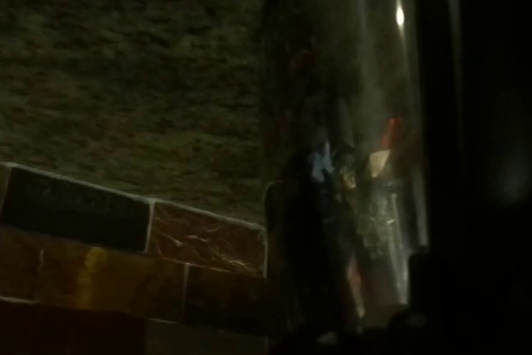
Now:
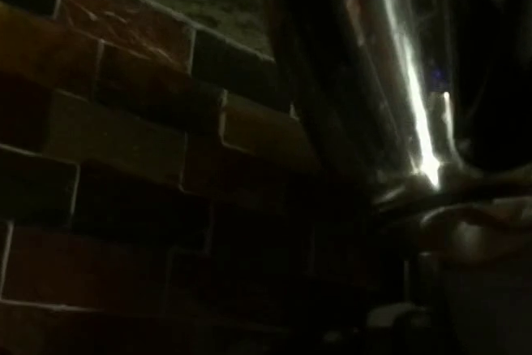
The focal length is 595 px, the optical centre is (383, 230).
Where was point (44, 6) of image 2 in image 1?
[136, 243]
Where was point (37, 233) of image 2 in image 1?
out of view
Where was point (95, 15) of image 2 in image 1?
[180, 241]
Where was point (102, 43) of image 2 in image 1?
[187, 266]
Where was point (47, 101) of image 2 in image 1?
[142, 331]
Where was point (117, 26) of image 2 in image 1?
[200, 247]
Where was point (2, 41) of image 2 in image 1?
[103, 283]
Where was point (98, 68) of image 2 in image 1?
[185, 290]
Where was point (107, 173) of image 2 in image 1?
out of view
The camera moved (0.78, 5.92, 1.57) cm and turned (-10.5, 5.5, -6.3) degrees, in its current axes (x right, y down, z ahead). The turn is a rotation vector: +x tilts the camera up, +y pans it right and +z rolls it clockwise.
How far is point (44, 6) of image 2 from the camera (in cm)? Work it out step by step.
In image 1: (136, 243)
Lens distortion: small
Corrected for the turn = (136, 243) rotated by (10.5, -5.5, 6.3) degrees = (67, 99)
Disparity in y = 99 − 6 = 93 px
Pixels from centre = 99 − 230 = -131 px
Depth = (focal length × move down − pixels from centre × move ahead) ÷ disparity = (595 × 5.92 − (-131) × 1.57) ÷ 93 = (3522.4 − (-205.67)) ÷ 93 = 3728.07 ÷ 93 = 40.1 cm
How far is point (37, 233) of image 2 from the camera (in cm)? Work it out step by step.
In image 1: out of view, so can't triangulate
Estimated depth ≈ 37.4 cm
